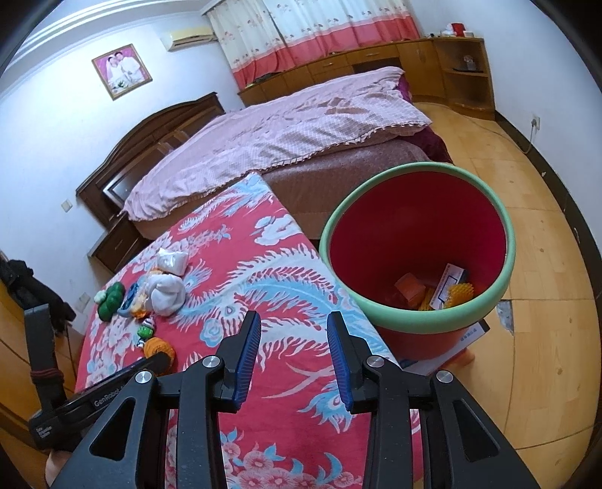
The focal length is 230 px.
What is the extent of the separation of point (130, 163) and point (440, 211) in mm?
2336

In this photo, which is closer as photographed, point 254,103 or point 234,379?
point 234,379

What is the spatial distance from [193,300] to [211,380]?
0.760ft

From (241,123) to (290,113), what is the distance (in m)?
0.725

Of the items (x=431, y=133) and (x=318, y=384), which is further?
(x=431, y=133)

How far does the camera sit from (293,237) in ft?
0.898

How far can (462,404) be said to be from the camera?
0.050 m

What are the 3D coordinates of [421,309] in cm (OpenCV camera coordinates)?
(23.9, 9.9, 39.0)

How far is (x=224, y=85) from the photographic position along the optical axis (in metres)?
2.517

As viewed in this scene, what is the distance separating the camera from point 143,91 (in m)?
1.595

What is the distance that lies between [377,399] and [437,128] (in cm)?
205.8

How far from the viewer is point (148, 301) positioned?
28.7 cm

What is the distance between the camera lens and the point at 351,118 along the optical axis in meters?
0.581

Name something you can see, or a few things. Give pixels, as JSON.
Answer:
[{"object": "wooden floor", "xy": [527, 188]}, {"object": "curtain", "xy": [301, 37]}]

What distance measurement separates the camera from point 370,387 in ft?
0.229

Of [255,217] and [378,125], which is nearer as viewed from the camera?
[255,217]

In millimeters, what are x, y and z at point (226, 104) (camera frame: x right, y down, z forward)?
(-966, -2135, 2619)

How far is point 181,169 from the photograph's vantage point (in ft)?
4.568
